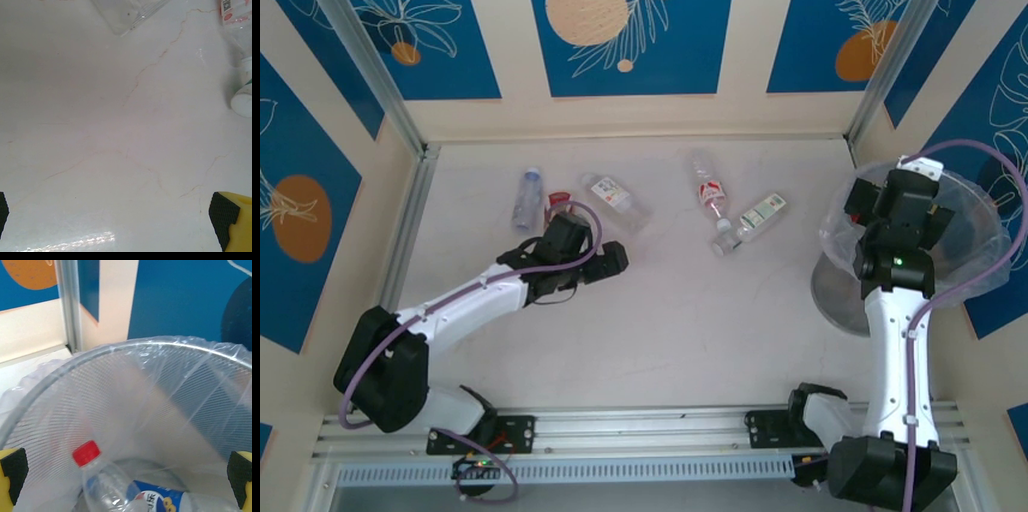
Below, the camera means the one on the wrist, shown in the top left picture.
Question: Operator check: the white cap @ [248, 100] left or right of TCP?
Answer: Right.

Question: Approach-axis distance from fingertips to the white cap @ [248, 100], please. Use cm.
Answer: 19.2 cm.

